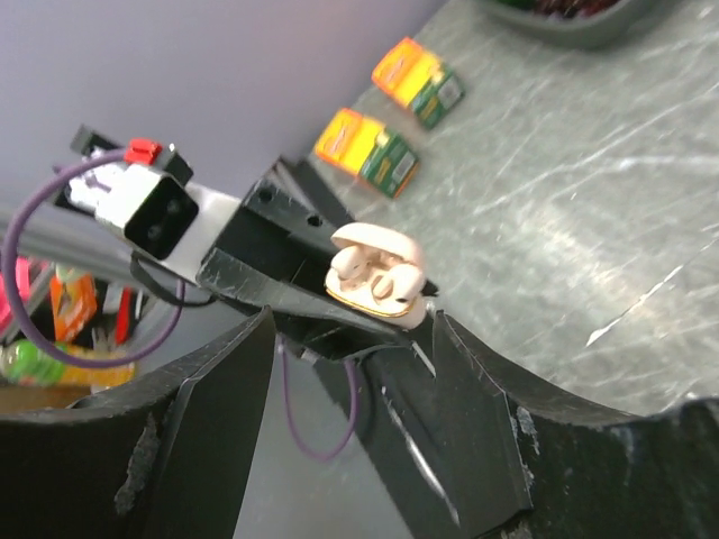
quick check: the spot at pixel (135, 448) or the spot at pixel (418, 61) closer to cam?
The spot at pixel (135, 448)
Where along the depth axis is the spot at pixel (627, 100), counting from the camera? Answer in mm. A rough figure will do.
~475 mm
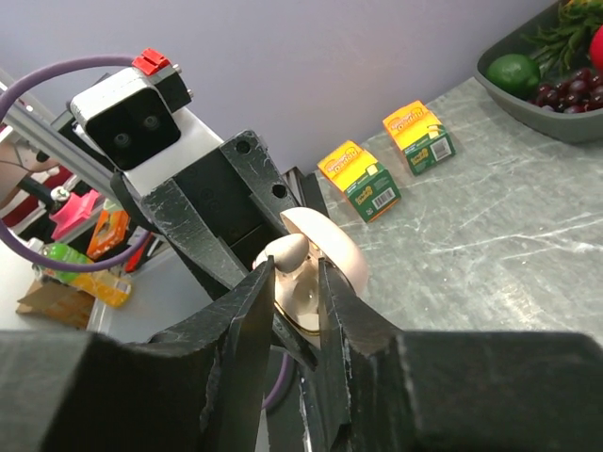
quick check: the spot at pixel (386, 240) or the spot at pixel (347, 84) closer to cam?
The spot at pixel (386, 240)
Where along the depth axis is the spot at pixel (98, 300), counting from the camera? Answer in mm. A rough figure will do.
~911 mm
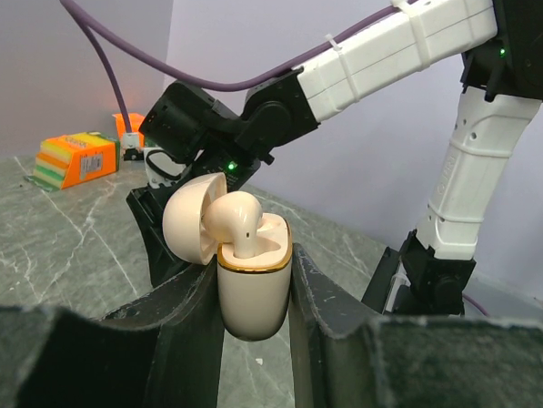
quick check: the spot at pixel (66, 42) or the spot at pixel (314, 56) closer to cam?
The spot at pixel (314, 56)
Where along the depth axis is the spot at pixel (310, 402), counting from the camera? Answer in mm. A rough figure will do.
~67 mm
